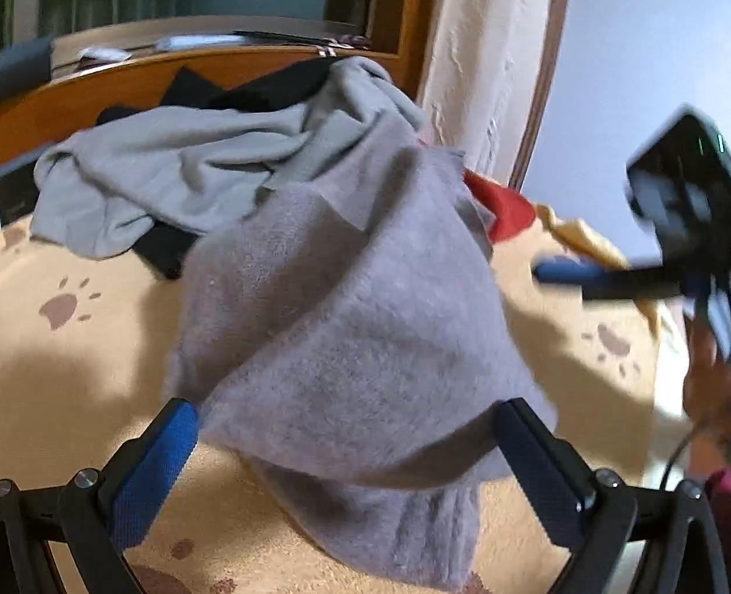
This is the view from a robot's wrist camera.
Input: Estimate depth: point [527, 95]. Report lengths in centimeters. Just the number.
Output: 90.8
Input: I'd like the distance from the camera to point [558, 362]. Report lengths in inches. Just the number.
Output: 10.0
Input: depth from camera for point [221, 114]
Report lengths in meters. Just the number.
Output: 0.287
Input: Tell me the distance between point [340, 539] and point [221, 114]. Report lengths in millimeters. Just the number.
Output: 347
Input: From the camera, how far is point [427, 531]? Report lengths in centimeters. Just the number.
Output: 14.3
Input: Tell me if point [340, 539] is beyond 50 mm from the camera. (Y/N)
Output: Y
